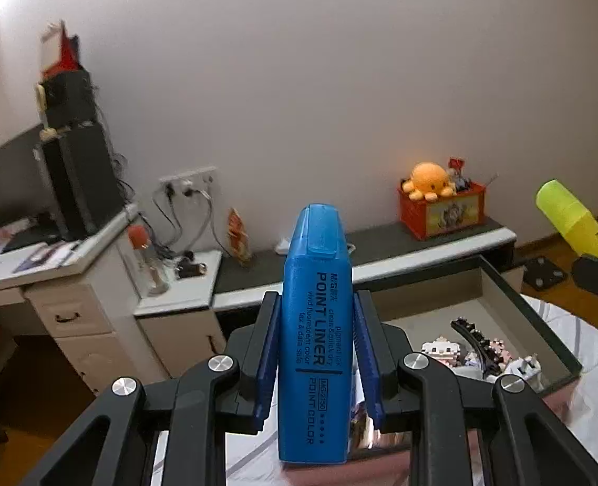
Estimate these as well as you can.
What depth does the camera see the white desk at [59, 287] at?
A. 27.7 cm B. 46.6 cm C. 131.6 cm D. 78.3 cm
D
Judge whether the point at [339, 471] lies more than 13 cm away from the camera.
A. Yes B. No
A
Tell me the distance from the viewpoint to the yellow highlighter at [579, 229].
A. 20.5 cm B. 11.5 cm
B
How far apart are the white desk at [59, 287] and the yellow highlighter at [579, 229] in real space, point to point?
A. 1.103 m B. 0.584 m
A
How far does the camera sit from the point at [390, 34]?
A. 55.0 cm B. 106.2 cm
B
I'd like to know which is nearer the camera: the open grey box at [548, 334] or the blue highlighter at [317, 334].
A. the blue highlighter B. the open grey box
A
